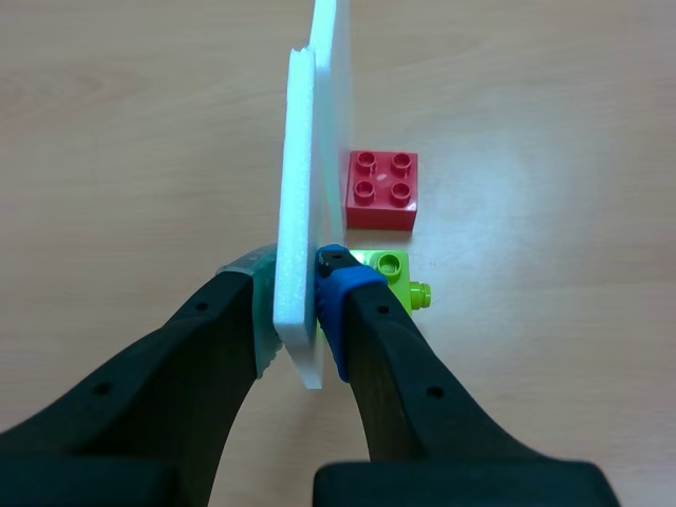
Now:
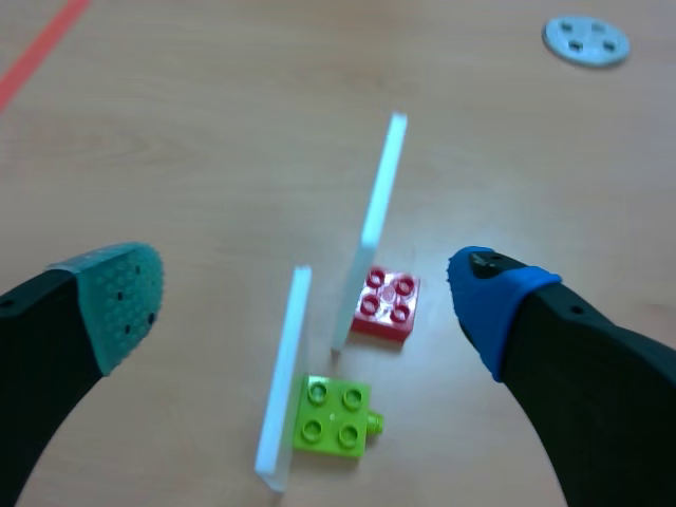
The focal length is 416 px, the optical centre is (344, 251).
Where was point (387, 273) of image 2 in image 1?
[376, 158]
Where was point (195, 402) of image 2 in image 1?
hidden
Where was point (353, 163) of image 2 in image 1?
hidden
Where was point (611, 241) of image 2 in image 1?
[635, 78]
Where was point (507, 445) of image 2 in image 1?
[543, 318]
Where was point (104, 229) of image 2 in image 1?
[69, 181]
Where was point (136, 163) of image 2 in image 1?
[90, 107]
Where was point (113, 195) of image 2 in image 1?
[72, 145]
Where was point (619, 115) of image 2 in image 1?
out of view
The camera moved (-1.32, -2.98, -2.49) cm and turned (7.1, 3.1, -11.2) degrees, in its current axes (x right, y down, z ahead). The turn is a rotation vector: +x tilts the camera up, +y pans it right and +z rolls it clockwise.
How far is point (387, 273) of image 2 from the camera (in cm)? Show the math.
Match in image 1: (376, 158)
Lens distortion: small
With the camera's turn undone = (376, 158) rotated by (-7.1, -3.1, 11.2) degrees = (365, 216)
Disparity in y = 216 - 273 = -57 px
Pixels from centre = 216 - 251 = -35 px
Depth = (focal length × move down - pixels from centre × move ahead) / disparity = (416 × (-2.98) - (-35) × (-2.49)) / (-57) = (-1239.68 - 87.15) / (-57) = -1326.83 / (-57) = 23.3 cm
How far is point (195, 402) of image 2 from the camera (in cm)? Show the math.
Match in image 1: hidden, so can't triangulate
Depth by eye ≈ 21.1 cm
